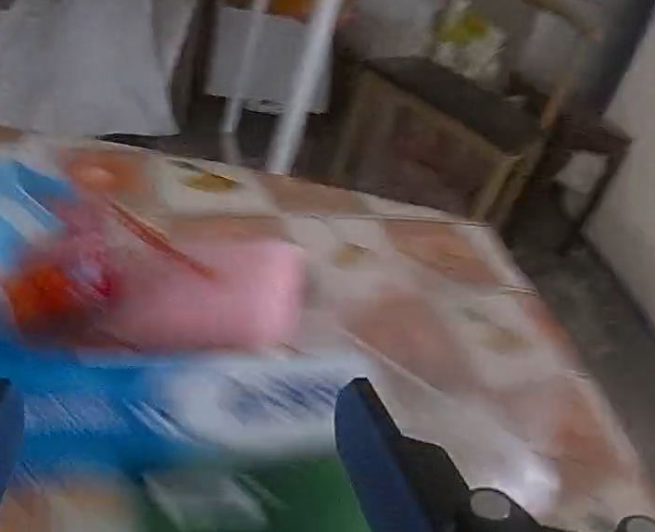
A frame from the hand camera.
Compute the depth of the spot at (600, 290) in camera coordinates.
approximately 169.0 cm

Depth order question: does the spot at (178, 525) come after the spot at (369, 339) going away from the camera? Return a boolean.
false

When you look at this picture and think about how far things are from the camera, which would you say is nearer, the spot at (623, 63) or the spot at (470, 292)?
the spot at (470, 292)

